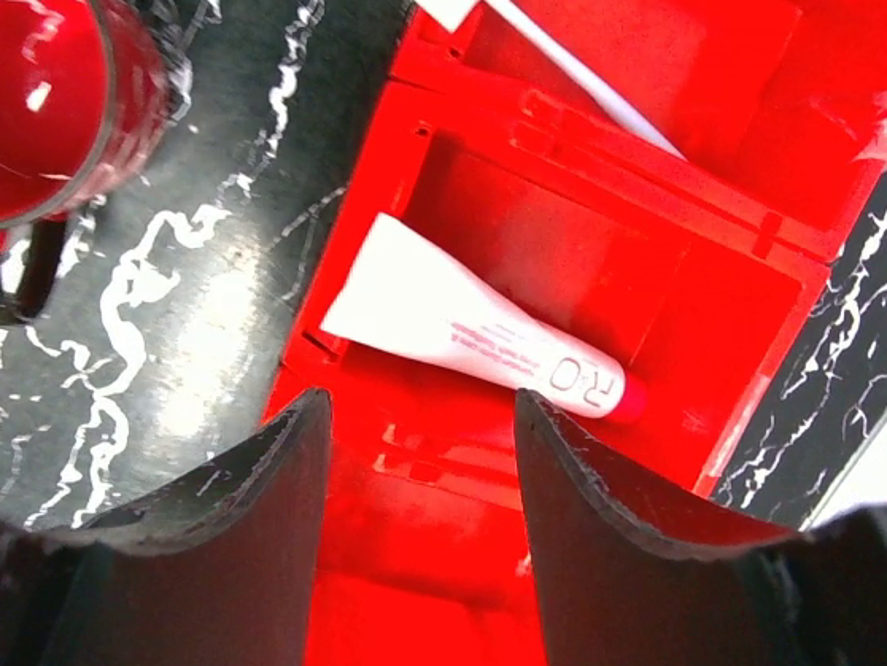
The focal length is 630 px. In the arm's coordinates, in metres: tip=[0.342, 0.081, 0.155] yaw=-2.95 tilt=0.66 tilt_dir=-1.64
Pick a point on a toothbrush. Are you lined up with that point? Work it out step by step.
Toothbrush: at (569, 70)
Spot straight below the gripper: (379, 320)
Gap right in the picture ≈ 0.078 m
Gap up in the picture ≈ 0.094 m
Picture right, in the arm's axes = (cos(yaw), sin(yaw)) = (cos(-2.95), sin(-2.95)) = (-0.982, -0.190)
Picture up, in the arm's axes = (-sin(yaw), cos(yaw)) = (0.190, -0.982)
Move = gap right × picture right + gap up × picture up = 0.078 × (-0.982, -0.190) + 0.094 × (0.190, -0.982) = (-0.059, -0.107) m
New position = tip + move = (0.342, 0.081) + (-0.059, -0.107) = (0.283, -0.026) m
Distance to move = √((-0.059)² + (-0.107)²) = 0.122 m
Lined up (within 0.02 m)? 0.122 ≥ 0.02, so no
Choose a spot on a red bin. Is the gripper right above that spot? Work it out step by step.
Red bin: at (617, 175)
Spot straight below the gripper: (379, 320)
Gap right in the picture ≈ 0.079 m
Gap up in the picture ≈ 0.054 m
Picture right, in the arm's axes = (cos(yaw), sin(yaw)) = (cos(-2.95), sin(-2.95)) = (-0.982, -0.190)
Picture up, in the arm's axes = (-sin(yaw), cos(yaw)) = (0.190, -0.982)
Move = gap right × picture right + gap up × picture up = 0.079 × (-0.982, -0.190) + 0.054 × (0.190, -0.982) = (-0.067, -0.068) m
New position = tip + move = (0.342, 0.081) + (-0.067, -0.068) = (0.275, 0.013) m
Distance to move = √((-0.067)² + (-0.068)²) = 0.095 m
Lined up (within 0.02 m)? 0.095 ≥ 0.02, so no
